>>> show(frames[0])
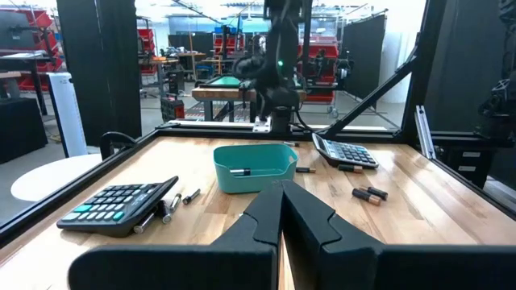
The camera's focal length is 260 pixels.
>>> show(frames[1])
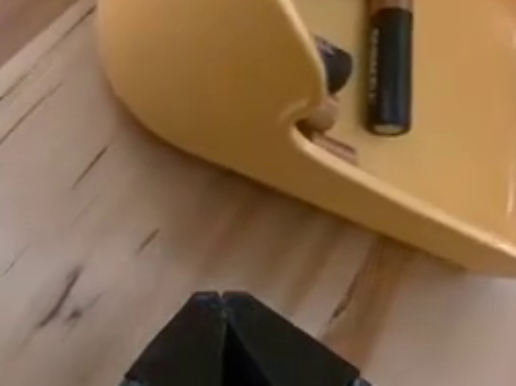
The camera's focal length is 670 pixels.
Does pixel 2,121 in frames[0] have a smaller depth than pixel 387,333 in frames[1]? no
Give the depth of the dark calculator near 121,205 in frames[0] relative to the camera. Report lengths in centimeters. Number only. 38
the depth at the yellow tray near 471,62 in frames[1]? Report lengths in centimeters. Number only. 20
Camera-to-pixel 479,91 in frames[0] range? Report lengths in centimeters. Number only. 236
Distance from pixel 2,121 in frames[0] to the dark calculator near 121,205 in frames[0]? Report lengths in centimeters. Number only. 317
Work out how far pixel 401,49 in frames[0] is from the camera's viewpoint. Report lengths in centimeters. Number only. 454
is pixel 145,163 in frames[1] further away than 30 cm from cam no
